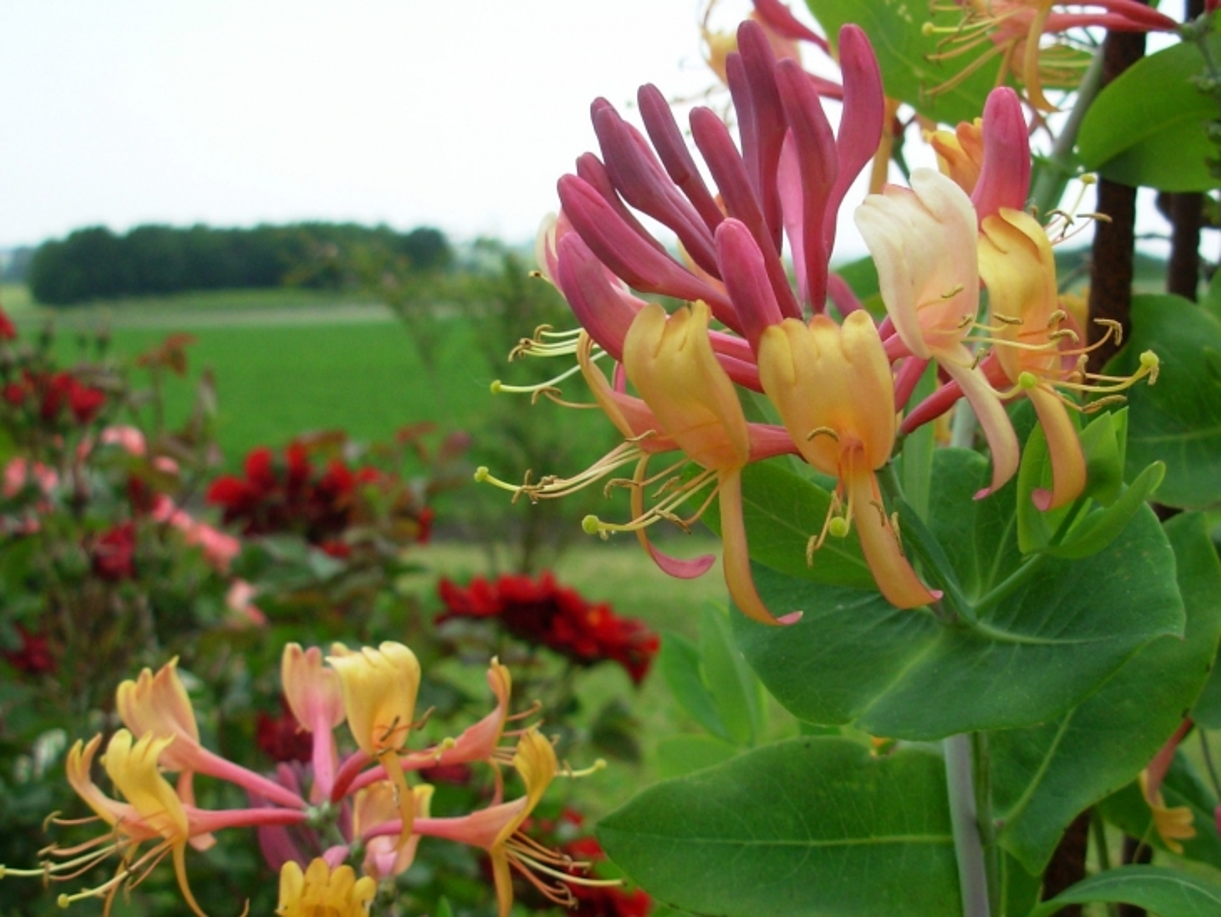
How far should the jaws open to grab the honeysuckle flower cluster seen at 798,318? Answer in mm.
77 mm.

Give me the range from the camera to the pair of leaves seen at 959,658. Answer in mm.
248 mm.

